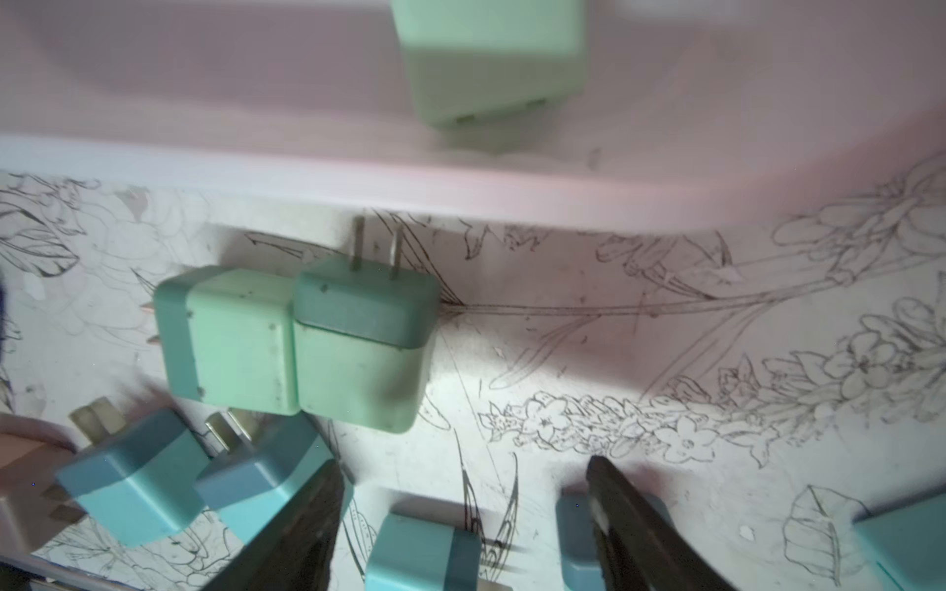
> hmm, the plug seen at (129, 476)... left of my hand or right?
Hmm, left.
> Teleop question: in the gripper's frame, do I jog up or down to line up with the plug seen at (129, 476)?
It's down.
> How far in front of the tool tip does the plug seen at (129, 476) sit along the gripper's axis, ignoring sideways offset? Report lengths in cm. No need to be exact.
Estimated 2 cm.
